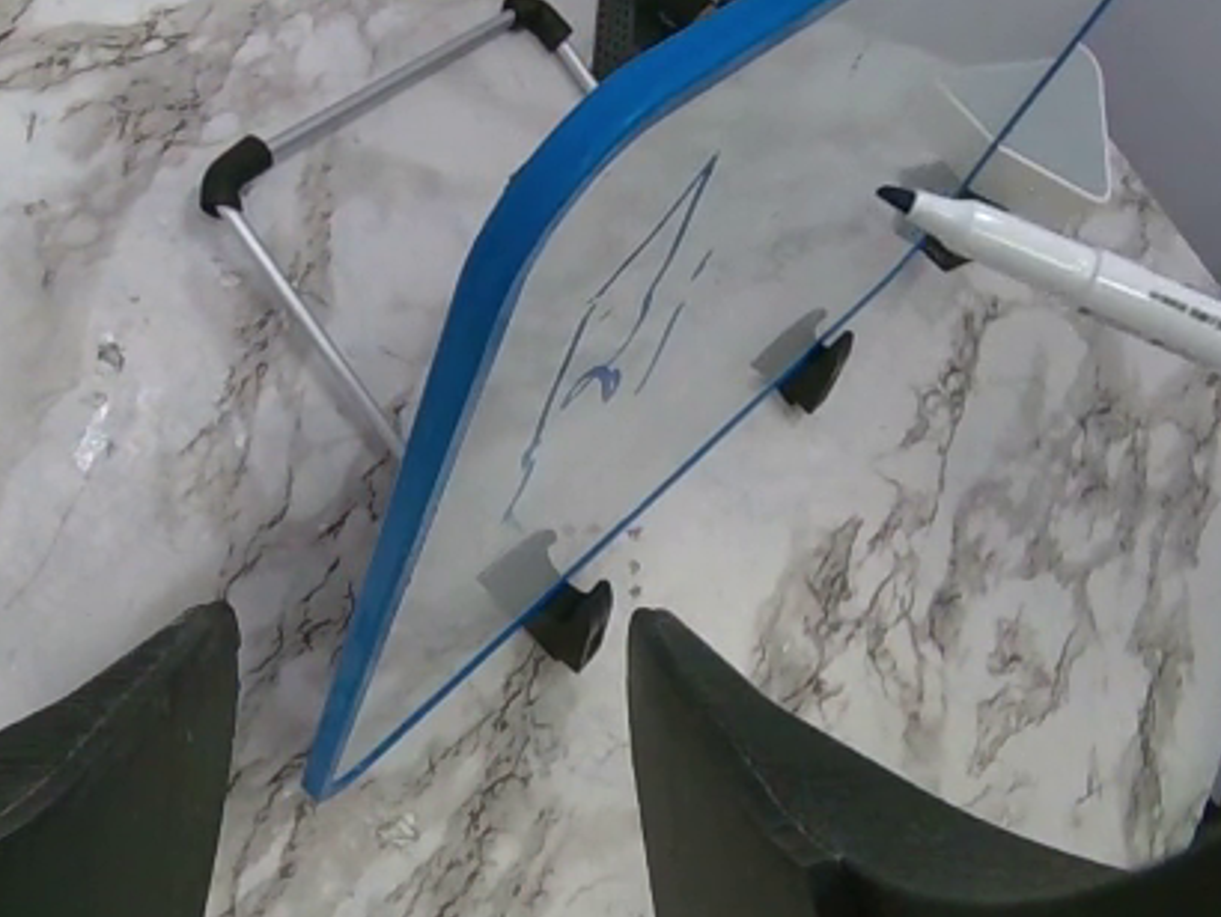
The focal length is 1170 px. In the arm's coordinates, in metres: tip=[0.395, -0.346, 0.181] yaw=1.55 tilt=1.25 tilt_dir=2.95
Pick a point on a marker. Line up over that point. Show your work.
Marker: pixel (1198, 326)
Spot straight below the gripper: (146, 755)
Error right in the image ≈ 0.108 m
Error up in the image ≈ 0.050 m
Image right, in the arm's axes = (cos(yaw), sin(yaw)) = (cos(1.55), sin(1.55)) = (0.021, 1.000)
Image up, in the arm's axes = (-sin(yaw), cos(yaw)) = (-1.000, 0.021)
Move = error right × image right + error up × image up = 0.108 × (0.021, 1.000) + 0.050 × (-1.000, 0.021) = (-0.048, 0.109) m
New position = tip + move = (0.395, -0.346) + (-0.048, 0.109) = (0.347, -0.237) m
Distance to move = √((-0.048)² + 0.109²) = 0.119 m
Lined up before the move (within 0.02 m)? 0.119 ≥ 0.02, so no
